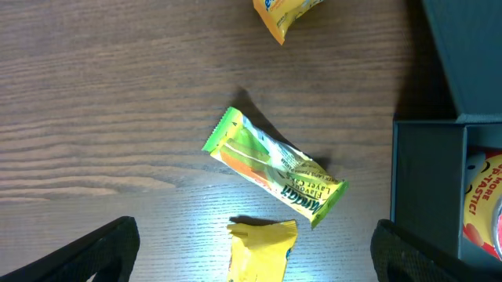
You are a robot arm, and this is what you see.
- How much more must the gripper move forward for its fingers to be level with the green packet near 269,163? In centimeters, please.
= 11.6
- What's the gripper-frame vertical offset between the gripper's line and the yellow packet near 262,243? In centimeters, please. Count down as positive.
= +10.6
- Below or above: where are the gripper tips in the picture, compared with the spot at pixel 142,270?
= above
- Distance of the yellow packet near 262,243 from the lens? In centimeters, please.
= 22.3
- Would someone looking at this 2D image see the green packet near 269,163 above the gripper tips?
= yes
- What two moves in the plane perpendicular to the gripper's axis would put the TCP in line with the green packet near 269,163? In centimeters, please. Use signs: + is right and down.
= +1.4, +4.0
